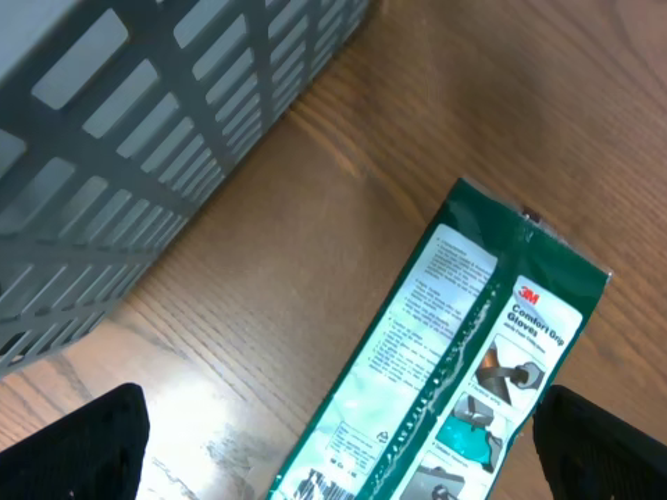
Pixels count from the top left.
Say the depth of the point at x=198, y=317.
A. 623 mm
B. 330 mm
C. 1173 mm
B. 330 mm
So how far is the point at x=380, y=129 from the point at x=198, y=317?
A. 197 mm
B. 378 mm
A. 197 mm
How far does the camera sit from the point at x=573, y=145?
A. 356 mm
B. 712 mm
A. 356 mm
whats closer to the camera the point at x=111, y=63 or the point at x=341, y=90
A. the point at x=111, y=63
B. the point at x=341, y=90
A. the point at x=111, y=63
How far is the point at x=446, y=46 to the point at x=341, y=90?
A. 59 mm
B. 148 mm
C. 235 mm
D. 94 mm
D. 94 mm
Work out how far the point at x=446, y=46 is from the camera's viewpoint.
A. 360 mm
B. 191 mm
A. 360 mm
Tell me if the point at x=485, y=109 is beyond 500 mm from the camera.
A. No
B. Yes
A. No
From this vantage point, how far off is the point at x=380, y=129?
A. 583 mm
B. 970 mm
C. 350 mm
C. 350 mm
